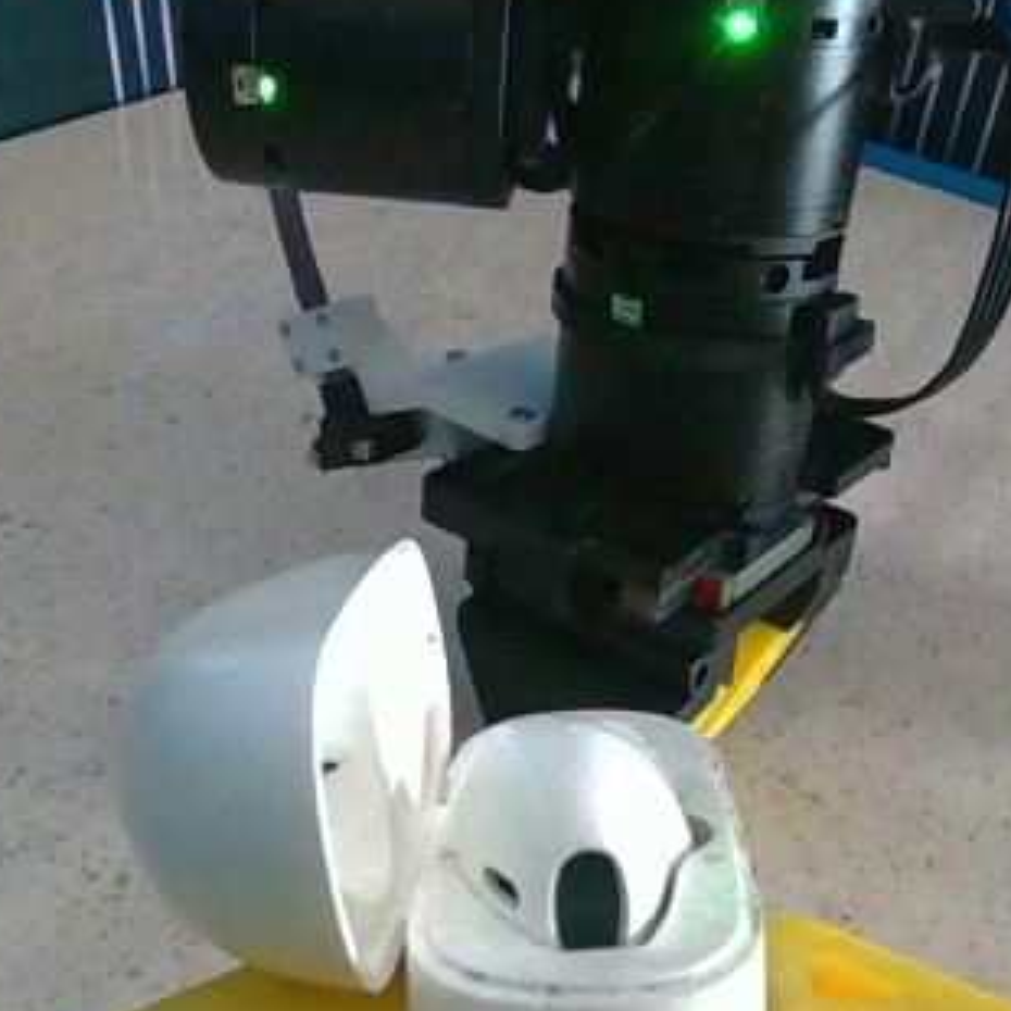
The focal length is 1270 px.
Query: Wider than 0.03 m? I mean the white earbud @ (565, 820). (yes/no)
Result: No.
